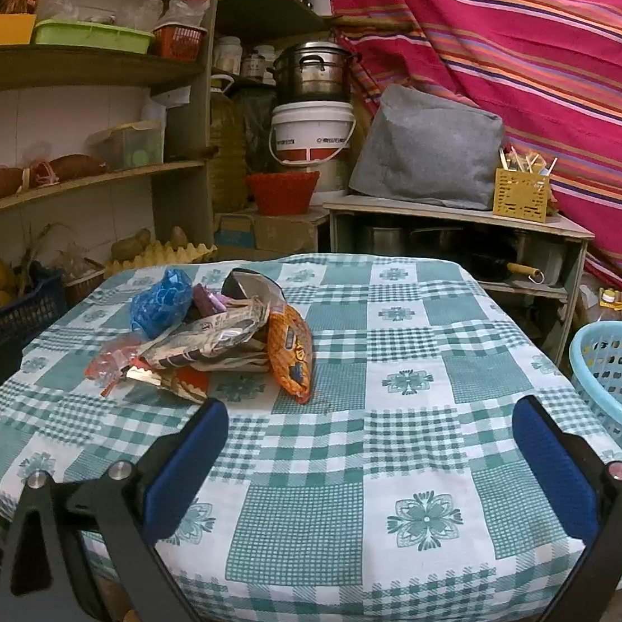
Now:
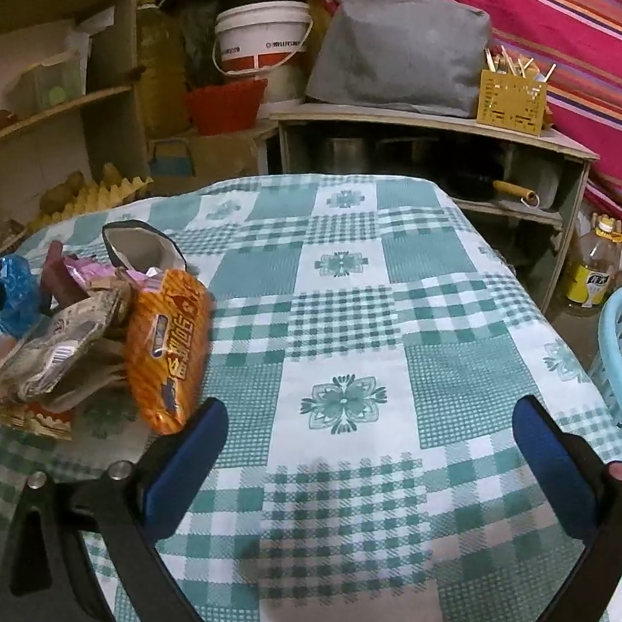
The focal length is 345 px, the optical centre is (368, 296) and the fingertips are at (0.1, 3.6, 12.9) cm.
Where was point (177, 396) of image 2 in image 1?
[304, 371]
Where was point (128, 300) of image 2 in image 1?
[268, 314]
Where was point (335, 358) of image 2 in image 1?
[399, 362]
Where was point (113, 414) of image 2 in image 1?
[245, 389]
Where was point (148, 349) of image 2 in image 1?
[282, 344]
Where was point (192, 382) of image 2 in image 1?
[309, 369]
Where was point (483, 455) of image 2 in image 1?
[493, 407]
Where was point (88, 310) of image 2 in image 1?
[241, 315]
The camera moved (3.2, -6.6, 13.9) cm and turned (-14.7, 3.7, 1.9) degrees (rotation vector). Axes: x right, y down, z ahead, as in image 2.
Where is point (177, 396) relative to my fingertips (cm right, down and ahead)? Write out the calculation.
In image 1: (304, 371)
Lens distortion: too large to triangulate
Depth ≈ 17.1 cm
Right of the camera ≈ -11.1 cm
Down from the camera ≈ 5.8 cm
Offset = (right, down, depth) − fingertips = (-11.1, 5.8, 17.1) − (0.1, 3.6, 12.9) = (-11.2, 2.2, 4.2) cm
Between the fingers? no
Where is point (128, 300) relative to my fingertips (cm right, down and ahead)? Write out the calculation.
In image 1: (268, 314)
Lens distortion: too large to triangulate
Depth ≈ 19.2 cm
Right of the camera ≈ -16.2 cm
Down from the camera ≈ 0.3 cm
Offset = (right, down, depth) − fingertips = (-16.2, 0.3, 19.2) − (0.1, 3.6, 12.9) = (-16.3, -3.3, 6.3) cm
Between the fingers? no
